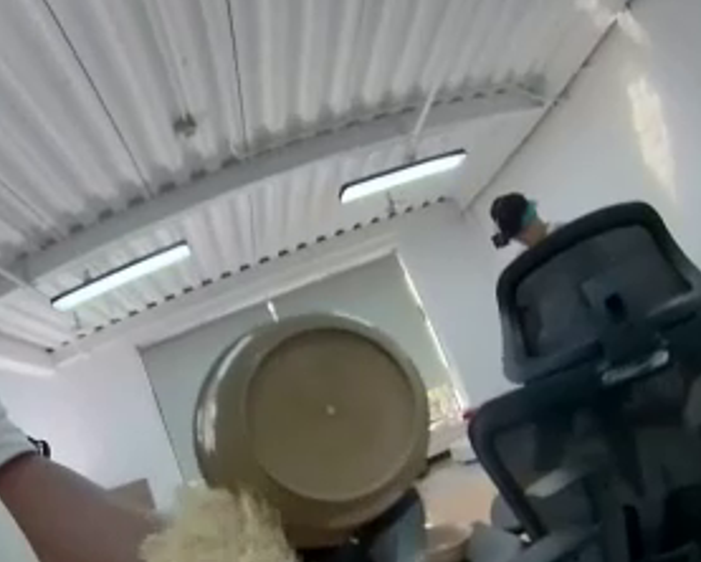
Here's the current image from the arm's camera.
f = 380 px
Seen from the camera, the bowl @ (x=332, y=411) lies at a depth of 13 centimeters.
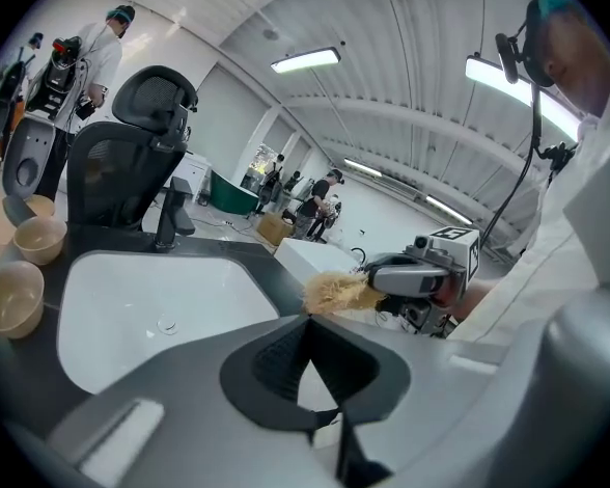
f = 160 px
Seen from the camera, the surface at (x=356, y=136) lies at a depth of 308 centimeters.
